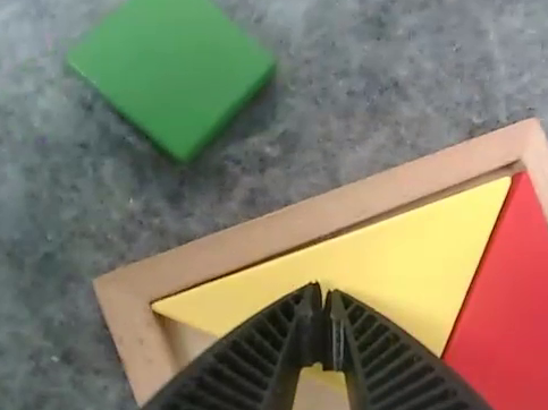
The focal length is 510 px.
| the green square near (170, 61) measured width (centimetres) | 4.0 |
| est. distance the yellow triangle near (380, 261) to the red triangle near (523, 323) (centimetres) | 4.7 |
